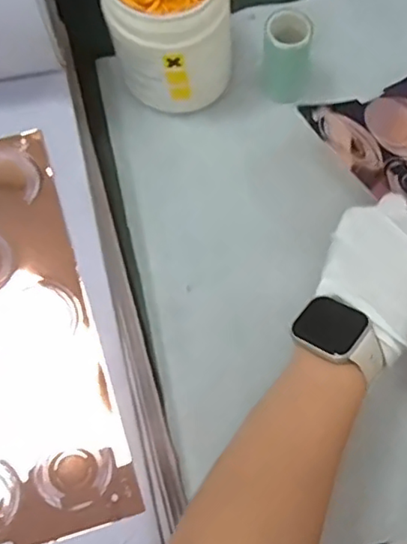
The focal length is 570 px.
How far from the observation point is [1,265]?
1.508 ft

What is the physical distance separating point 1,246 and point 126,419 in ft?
0.540

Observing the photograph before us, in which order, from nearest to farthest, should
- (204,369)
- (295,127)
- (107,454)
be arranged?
(107,454)
(204,369)
(295,127)

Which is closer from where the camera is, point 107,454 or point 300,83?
point 107,454

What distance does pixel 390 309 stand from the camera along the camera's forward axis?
0.348 m

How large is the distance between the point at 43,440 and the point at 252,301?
189mm

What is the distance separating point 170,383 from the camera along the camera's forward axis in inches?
17.60

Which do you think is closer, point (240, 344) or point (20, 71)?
point (240, 344)

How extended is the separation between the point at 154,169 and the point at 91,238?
0.095 meters

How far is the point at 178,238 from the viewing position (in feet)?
1.614

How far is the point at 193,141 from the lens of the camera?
51.9 centimetres

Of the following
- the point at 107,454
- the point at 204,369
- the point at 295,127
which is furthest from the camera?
the point at 295,127

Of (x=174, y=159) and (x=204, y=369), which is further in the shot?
(x=174, y=159)

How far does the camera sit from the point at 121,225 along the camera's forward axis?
49.9cm

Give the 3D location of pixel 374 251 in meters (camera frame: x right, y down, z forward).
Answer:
(0.108, -0.013, 0.357)

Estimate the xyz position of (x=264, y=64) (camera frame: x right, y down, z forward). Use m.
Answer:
(0.055, -0.178, 0.526)

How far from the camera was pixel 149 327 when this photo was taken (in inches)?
18.36

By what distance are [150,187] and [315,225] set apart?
0.144 metres

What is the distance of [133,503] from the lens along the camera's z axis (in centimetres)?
38.7

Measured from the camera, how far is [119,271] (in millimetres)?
466

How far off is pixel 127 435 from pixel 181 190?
212 mm

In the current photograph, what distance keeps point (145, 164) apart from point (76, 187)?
72 millimetres

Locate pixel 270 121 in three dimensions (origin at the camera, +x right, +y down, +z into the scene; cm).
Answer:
(5.9, -12.5, 50.8)
